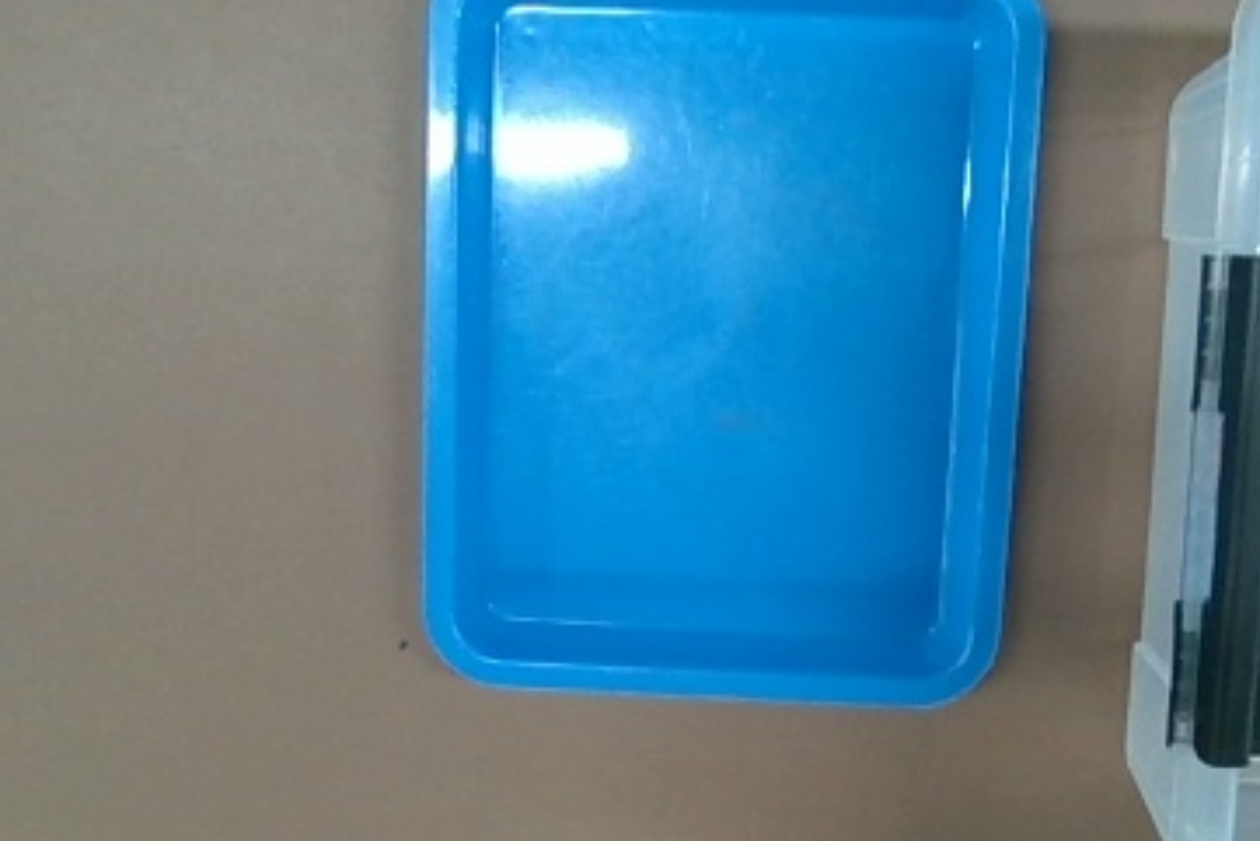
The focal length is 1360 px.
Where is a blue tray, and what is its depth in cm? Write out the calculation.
Position in the image: (734, 169)
Edges: (426, 309), (1019, 332)
Size in pixels = √((1019 − 426)² + (332 − 309)²) = 593 px
True size ≈ 26.4 cm
Depth = focal length × true size ÷ size in pixels = 1360 × 26.4 ÷ 593 = 60.5 cm
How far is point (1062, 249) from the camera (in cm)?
61.8
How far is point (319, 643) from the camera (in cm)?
65.5
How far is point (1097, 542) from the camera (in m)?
0.642
